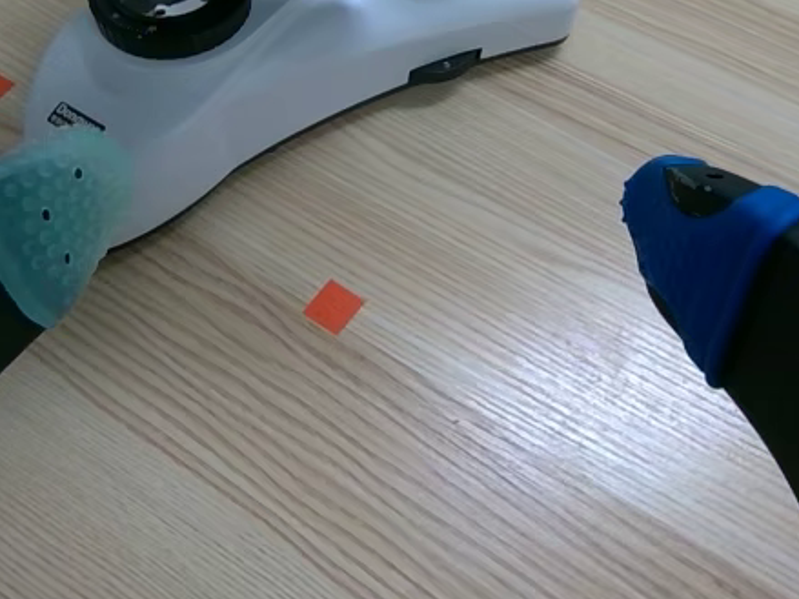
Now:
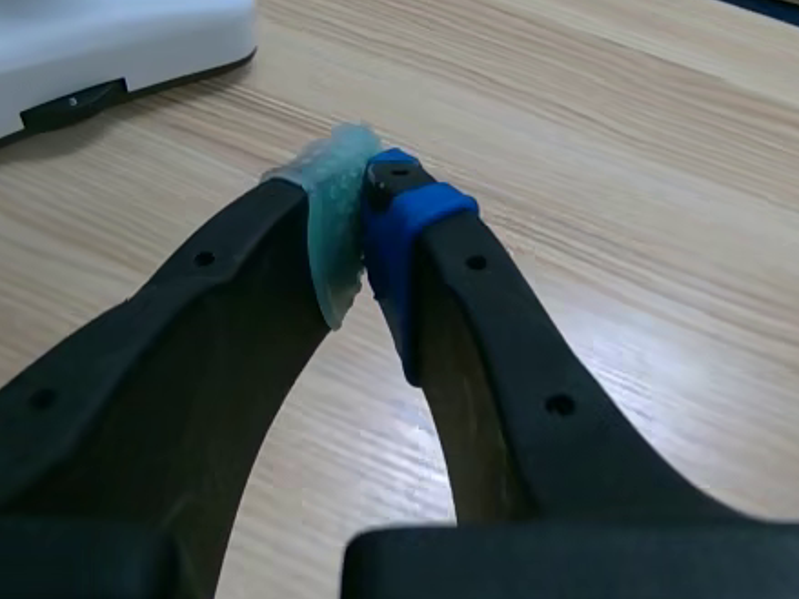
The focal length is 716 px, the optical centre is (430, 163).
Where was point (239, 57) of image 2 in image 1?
[561, 36]
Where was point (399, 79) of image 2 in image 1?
[684, 64]
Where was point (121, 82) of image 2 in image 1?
[478, 52]
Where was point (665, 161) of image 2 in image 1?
out of view
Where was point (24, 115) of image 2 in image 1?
[412, 73]
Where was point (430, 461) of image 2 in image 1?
hidden
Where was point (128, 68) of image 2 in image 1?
[485, 40]
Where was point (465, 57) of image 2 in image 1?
[737, 49]
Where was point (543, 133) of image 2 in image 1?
out of view
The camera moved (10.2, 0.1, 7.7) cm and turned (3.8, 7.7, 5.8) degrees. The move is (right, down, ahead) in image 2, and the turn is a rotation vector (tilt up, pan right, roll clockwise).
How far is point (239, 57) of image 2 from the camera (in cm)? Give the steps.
Match in image 1: (561, 36)
Lens distortion: small
With the camera's turn undone = (561, 36) rotated by (-3.8, -7.7, -5.8) degrees = (452, 78)
Shift in x = 452 − 239 = 213 px
Pixels from centre = 452 − 430 = 22 px
Depth = (focal length × move right − pixels from centre × move ahead) / shift = (716 × 10.2 − 22 × 7.7) / 213 = (7303.2 − 169.4) / 213 = 7133.8 / 213 = 33.5 cm
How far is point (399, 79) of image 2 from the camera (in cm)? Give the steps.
Match in image 1: (684, 64)
Lens distortion: small
With the camera's turn undone = (684, 64) rotated by (-3.8, -7.7, -5.8) degrees = (570, 95)
Shift in x = 570 − 399 = 171 px
Pixels from centre = 570 − 430 = 140 px
Depth = (focal length × move right − pixels from centre × move ahead) / shift = (716 × 10.2 − 140 × 7.7) / 171 = (7303.2 − 1078) / 171 = 6225.2 / 171 = 36.4 cm
